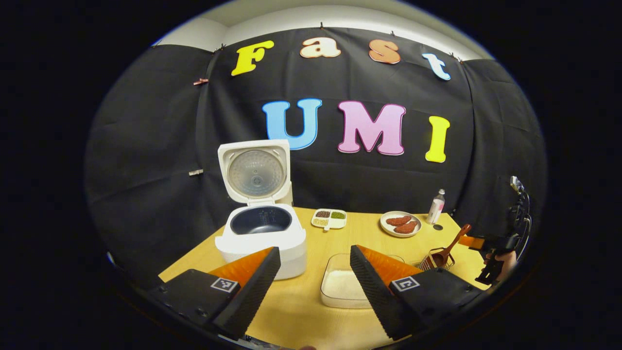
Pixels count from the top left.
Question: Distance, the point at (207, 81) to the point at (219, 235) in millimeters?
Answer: 1117 millimetres

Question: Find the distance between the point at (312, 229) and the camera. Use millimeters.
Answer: 633 millimetres

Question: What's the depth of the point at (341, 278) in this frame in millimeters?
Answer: 346 millimetres

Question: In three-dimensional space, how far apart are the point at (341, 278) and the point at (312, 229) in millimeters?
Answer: 306 millimetres

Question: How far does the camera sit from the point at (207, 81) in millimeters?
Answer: 696 millimetres

